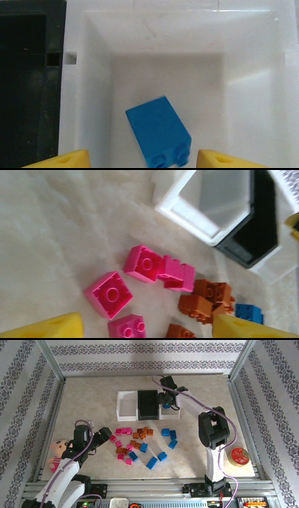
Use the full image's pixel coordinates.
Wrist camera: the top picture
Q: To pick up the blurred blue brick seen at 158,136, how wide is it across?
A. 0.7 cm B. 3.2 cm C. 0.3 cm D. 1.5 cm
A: B. 3.2 cm
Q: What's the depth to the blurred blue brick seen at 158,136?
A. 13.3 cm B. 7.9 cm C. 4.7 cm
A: A. 13.3 cm
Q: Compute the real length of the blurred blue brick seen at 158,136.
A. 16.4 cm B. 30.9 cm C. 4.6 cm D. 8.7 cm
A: C. 4.6 cm
